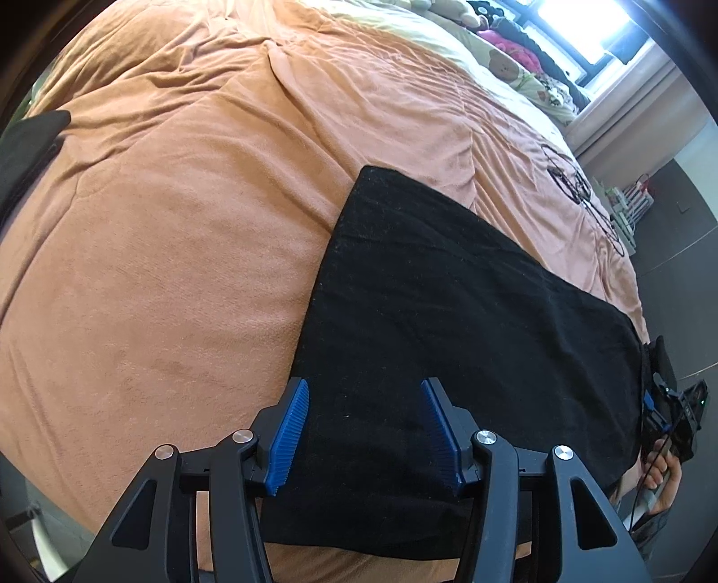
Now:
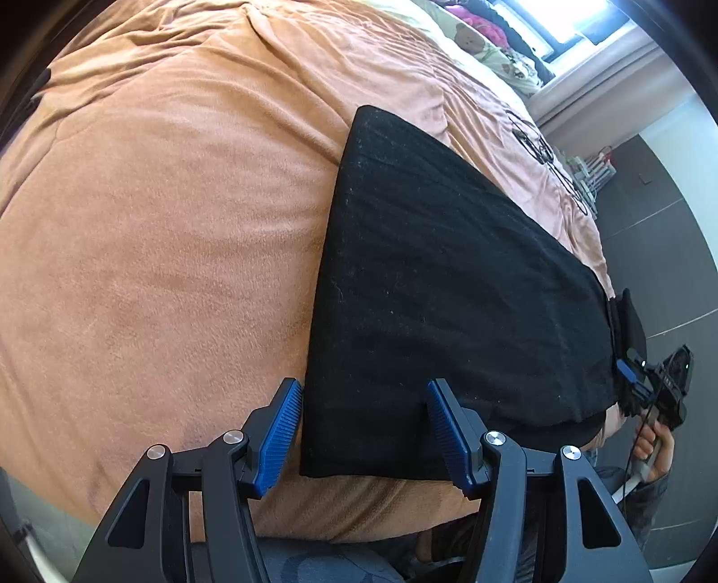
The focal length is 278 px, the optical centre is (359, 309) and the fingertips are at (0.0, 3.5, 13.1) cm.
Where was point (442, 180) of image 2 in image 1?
[442, 245]
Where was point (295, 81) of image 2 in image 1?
[306, 136]
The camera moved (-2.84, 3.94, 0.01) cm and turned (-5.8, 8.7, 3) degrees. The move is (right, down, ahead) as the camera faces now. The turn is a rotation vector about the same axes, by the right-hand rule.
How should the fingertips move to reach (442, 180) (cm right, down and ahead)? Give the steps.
Match in image 1: (442, 245)
Lens distortion: too large to triangulate
Depth ≈ 20.2 cm
Right of the camera ≈ 6.8 cm
Down from the camera ≈ -10.5 cm
Offset = (right, down, depth) - fingertips = (6.8, -10.5, 20.2) - (0.0, 3.5, 13.1) = (6.8, -14.0, 7.1) cm
Would closing now pinch that exact spot? no
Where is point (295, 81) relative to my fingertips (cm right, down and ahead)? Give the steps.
Match in image 1: (306, 136)
Lens distortion: too large to triangulate
Depth ≈ 19.1 cm
Right of the camera ≈ -6.1 cm
Down from the camera ≈ -21.6 cm
Offset = (right, down, depth) - fingertips = (-6.1, -21.6, 19.1) - (0.0, 3.5, 13.1) = (-6.1, -25.1, 6.0) cm
Would closing now pinch that exact spot? no
